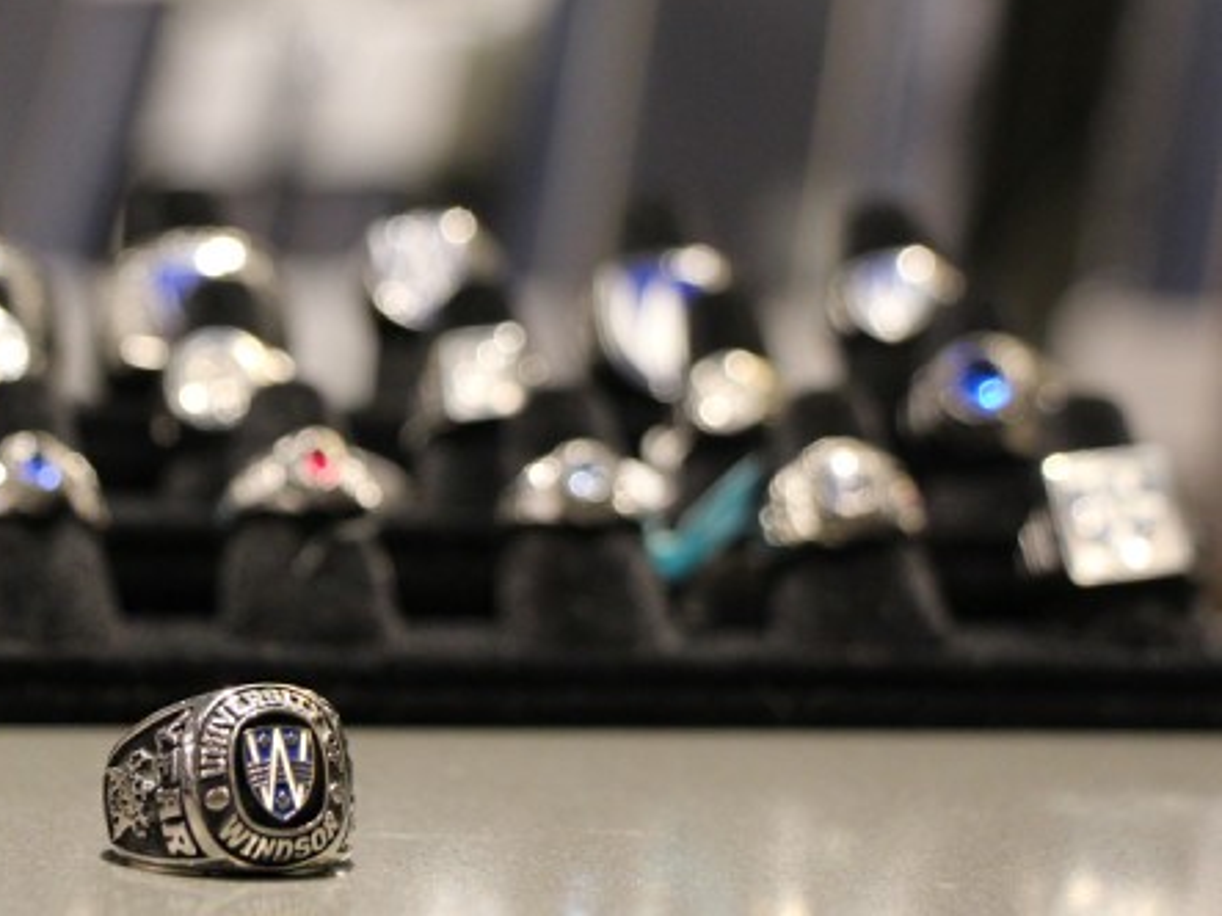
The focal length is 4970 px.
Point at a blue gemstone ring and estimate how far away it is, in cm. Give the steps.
Position in the image: (233, 784)
Opposite edges: (103, 798), (351, 771)
Size in pixels = sqrt((351 - 103)**2 + (798 - 771)**2) = 249 px
Actual size ~ 2.7 cm
Distance = focal length * actual size / size in pixels = 4970 * 2.7 / 249 = 53.9 cm
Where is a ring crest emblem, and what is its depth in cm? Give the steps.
Position in the image: (279, 768)
Opposite edges: (271, 727), (288, 823)
Size in pixels = sqrt((288 - 271)**2 + (823 - 727)**2) = 97 px
Actual size ~ 1.1 cm
Distance = focal length * actual size / size in pixels = 4970 * 1.1 / 97 = 56.4 cm
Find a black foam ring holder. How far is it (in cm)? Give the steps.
Position in the image: (302, 553)
Opposite edges: (263, 390), (324, 644)
Size in pixels = sqrt((324 - 263)**2 + (644 - 390)**2) = 261 px
Actual size ~ 3.6 cm
Distance = focal length * actual size / size in pixels = 4970 * 3.6 / 261 = 68.6 cm
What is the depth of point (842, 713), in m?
0.69
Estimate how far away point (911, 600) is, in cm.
70.0
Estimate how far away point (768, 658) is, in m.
0.70
